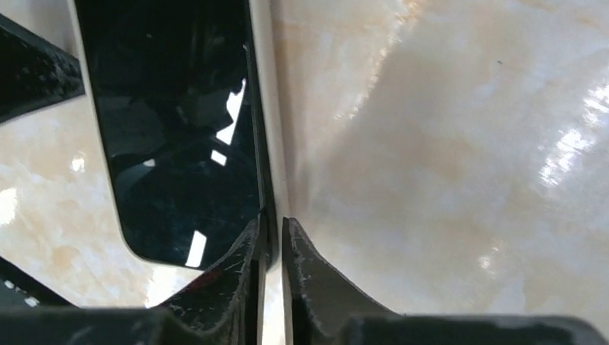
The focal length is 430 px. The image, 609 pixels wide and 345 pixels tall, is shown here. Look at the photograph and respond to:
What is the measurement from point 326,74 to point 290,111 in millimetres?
19

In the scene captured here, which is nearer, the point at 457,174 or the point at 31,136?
the point at 457,174

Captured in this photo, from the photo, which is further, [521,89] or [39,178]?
[39,178]

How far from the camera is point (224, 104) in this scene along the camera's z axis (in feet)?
0.49

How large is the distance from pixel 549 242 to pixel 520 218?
1.2 cm

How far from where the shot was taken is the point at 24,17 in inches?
6.99

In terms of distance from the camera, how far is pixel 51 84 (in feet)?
0.49

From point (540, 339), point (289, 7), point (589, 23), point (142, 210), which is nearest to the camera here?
point (540, 339)

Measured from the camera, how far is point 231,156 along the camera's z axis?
0.16m

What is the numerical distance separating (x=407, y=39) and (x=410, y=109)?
21 mm

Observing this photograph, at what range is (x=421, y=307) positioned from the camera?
0.533 feet

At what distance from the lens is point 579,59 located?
0.12 meters

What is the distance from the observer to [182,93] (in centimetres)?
15.4

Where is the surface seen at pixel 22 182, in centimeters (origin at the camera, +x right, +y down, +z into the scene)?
(-14.6, 0.5, 21.6)

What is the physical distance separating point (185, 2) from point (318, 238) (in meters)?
0.10

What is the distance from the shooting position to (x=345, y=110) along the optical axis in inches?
5.72

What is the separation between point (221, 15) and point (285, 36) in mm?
22

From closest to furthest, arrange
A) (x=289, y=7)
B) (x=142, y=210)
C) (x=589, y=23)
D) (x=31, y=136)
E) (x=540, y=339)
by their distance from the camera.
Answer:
1. (x=540, y=339)
2. (x=589, y=23)
3. (x=289, y=7)
4. (x=142, y=210)
5. (x=31, y=136)

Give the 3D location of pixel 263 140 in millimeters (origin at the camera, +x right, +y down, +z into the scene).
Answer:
(-15, -11, 153)

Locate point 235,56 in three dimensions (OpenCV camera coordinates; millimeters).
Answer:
(-23, -39, 144)

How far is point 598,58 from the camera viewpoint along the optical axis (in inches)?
4.60

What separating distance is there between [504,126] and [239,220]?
0.317 ft

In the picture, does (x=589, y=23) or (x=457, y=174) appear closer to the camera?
(x=589, y=23)
